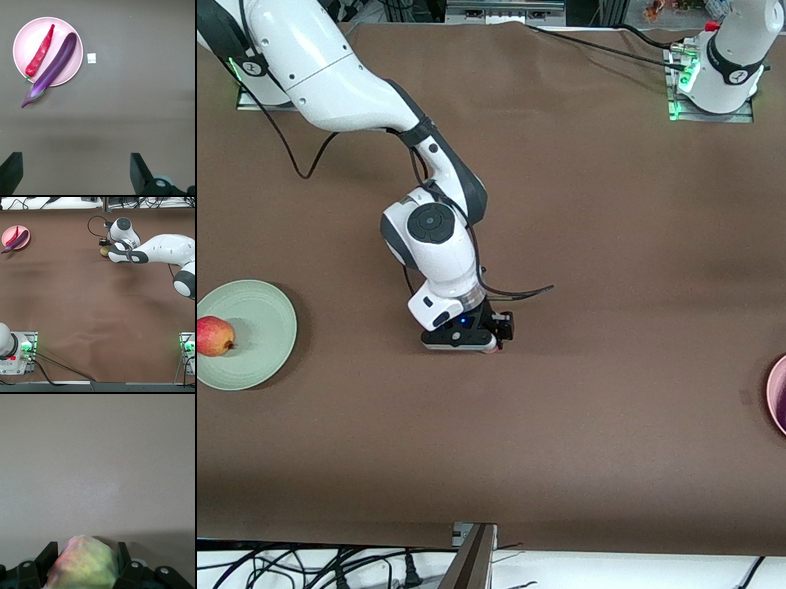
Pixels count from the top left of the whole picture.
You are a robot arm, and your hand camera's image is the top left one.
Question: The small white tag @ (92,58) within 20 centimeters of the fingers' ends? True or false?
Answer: false

